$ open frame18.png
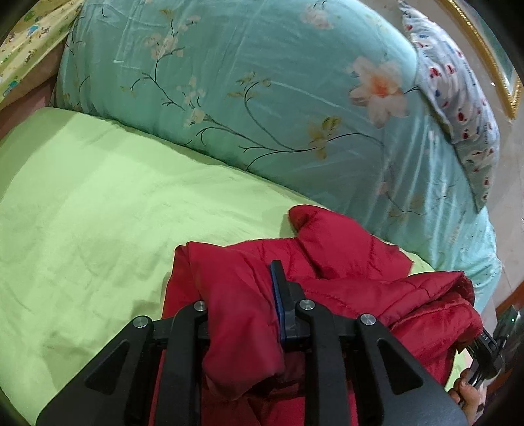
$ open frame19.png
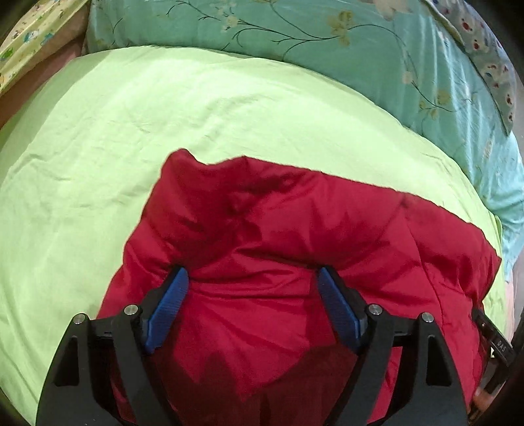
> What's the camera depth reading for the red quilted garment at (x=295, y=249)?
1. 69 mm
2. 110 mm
2
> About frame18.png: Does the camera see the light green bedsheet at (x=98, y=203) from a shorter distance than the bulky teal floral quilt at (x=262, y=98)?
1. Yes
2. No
1
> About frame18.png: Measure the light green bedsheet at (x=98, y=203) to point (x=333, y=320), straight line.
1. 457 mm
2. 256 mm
2
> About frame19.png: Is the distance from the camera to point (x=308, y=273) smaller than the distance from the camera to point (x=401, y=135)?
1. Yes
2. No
1
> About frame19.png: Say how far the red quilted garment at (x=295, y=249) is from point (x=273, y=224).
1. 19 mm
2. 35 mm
1
